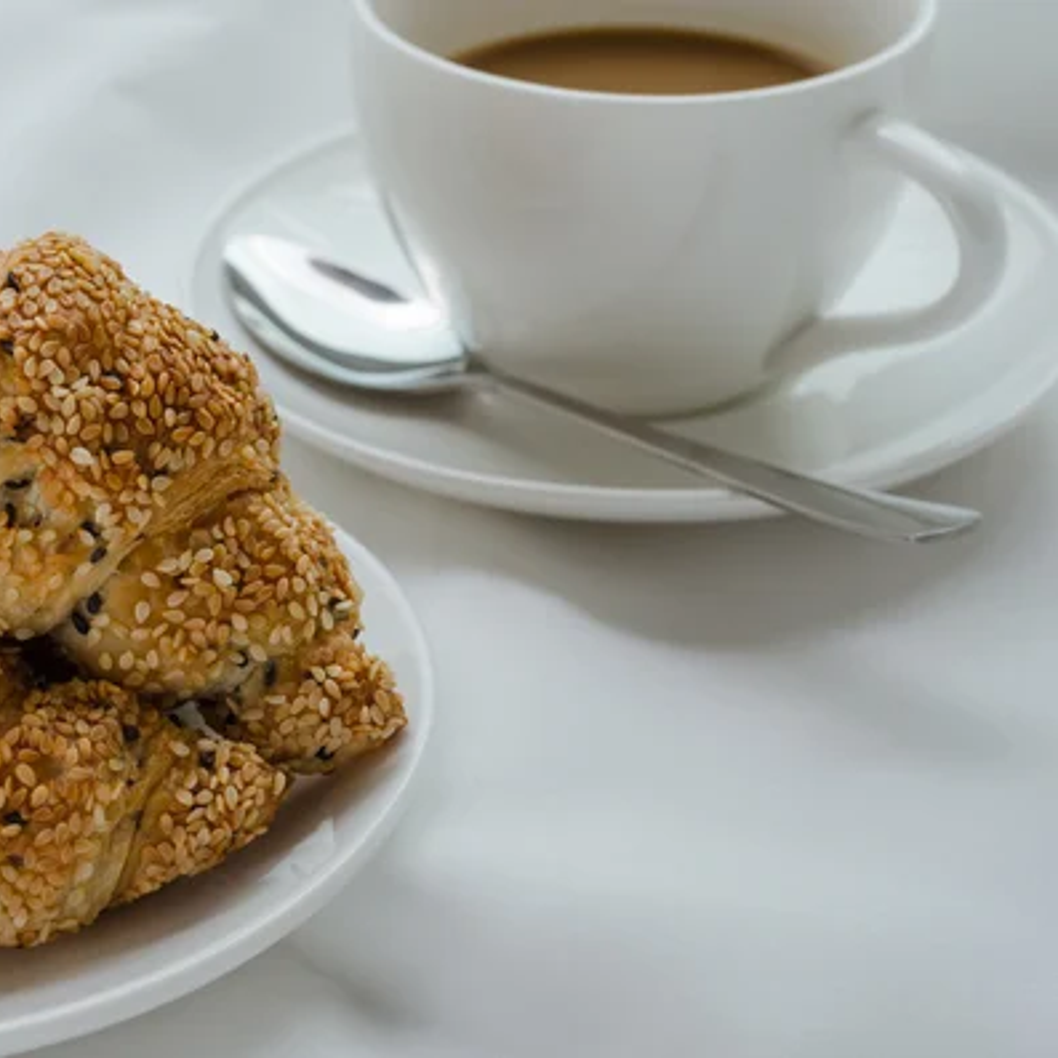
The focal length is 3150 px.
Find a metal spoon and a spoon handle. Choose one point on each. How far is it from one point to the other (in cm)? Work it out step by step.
Metal spoon: pixel (433, 363), depth: about 55.9 cm
Spoon handle: pixel (763, 475), depth: about 51.1 cm
Gap in the image plane: about 5.5 cm
Depth gap = 55.9 - 51.1 = 4.8 cm
Distance = sqrt(gap in the image plane^2 + depth gap^2) = sqrt(5.5^2 + 4.8^2) = 7.3 cm
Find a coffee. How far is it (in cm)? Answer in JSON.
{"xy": [640, 62], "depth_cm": 57.1}
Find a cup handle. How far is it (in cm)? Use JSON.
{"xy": [966, 225], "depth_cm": 53.7}
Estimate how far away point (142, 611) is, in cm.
43.5
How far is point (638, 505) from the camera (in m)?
0.51
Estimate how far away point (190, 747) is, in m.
0.44
